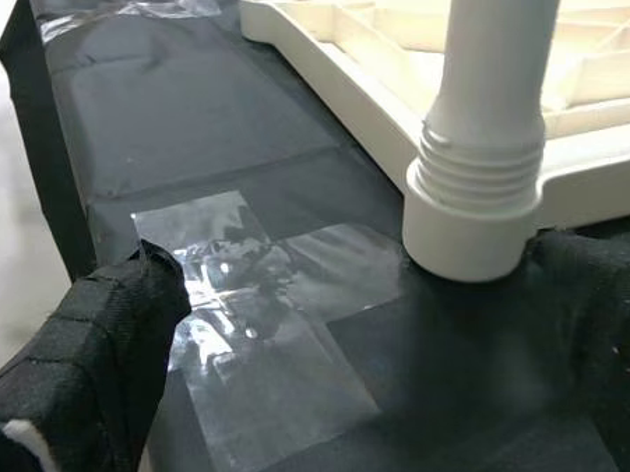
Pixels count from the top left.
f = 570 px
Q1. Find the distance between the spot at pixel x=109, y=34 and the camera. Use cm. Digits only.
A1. 50.2

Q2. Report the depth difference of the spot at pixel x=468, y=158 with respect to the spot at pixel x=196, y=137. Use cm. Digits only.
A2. -14.6

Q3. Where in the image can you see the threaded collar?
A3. x=477, y=166

